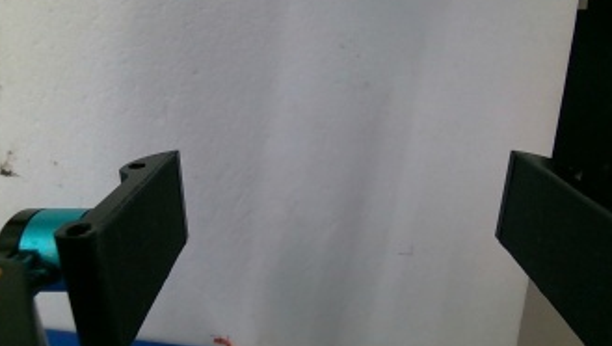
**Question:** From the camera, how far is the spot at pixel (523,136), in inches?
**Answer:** Approximately 7.2 in.

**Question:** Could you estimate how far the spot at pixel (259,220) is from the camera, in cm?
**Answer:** Approximately 19.4 cm.

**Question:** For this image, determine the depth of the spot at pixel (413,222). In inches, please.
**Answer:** Approximately 7.5 in.

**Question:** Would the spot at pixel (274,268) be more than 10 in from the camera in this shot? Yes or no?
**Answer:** No.

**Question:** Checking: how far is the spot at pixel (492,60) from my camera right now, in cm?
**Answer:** Approximately 17.9 cm.

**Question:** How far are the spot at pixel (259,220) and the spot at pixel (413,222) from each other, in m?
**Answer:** Approximately 0.073 m.

